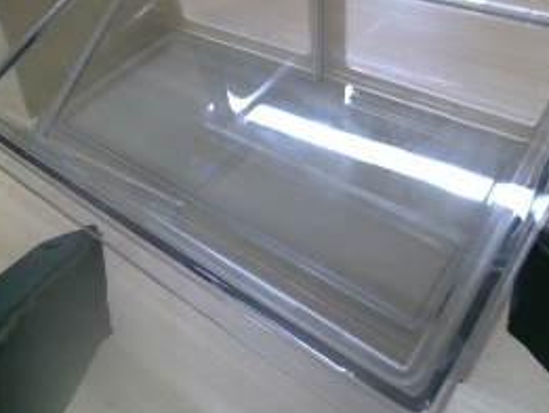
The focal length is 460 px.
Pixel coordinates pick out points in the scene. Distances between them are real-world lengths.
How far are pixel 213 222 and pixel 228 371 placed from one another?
7.2cm

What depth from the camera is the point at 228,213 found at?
21.6 centimetres

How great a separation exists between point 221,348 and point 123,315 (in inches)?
1.82

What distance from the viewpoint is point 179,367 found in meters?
0.171

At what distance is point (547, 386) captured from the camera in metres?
0.153

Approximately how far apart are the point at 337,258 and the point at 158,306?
7.8 cm

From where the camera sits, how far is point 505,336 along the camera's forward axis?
165mm

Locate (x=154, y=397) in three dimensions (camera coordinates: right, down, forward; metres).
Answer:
(-0.044, 0.070, 0.165)

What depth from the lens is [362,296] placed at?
0.183m

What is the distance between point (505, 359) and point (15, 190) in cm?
24.6

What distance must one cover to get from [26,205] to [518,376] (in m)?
0.236

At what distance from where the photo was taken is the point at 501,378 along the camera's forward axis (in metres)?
0.156

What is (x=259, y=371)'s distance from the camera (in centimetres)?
16.7

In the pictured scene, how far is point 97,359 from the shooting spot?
17.7 centimetres

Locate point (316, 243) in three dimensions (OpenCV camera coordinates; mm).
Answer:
(18, 16, 201)

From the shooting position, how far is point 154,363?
0.570ft

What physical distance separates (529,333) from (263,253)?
0.127 m

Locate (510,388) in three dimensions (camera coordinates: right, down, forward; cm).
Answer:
(8.0, 6.2, 15.4)
